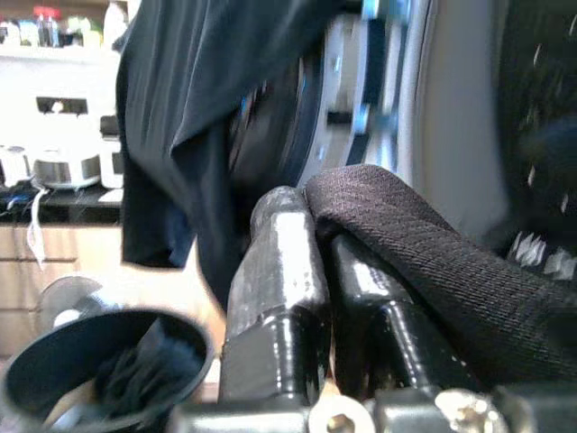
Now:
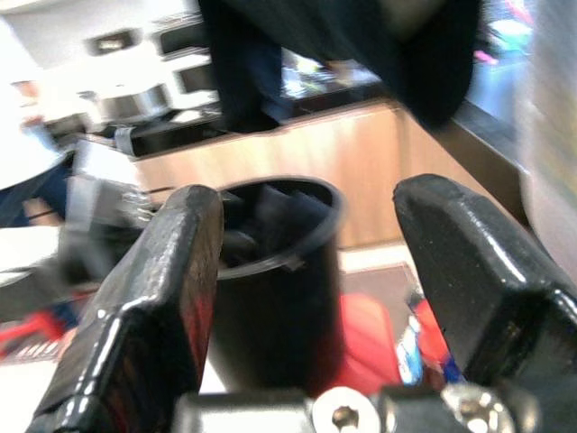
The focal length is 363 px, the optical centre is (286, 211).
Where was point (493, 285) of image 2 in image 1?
on the gripper
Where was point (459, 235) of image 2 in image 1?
on the gripper
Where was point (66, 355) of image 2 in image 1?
on the gripper
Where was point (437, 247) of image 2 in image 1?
on the gripper
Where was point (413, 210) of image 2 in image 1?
on the gripper
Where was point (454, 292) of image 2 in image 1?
on the gripper
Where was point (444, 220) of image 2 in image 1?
on the gripper
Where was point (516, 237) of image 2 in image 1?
on the gripper
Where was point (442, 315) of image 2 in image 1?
on the gripper
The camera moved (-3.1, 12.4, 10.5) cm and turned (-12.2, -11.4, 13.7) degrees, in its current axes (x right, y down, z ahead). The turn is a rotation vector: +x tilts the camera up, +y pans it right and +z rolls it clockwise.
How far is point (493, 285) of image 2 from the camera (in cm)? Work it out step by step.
In image 1: it moves with the camera, so can't triangulate
Depth: about 6.0 cm
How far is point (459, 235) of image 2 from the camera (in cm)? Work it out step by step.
In image 1: it moves with the camera, so can't triangulate
Depth: about 6.8 cm
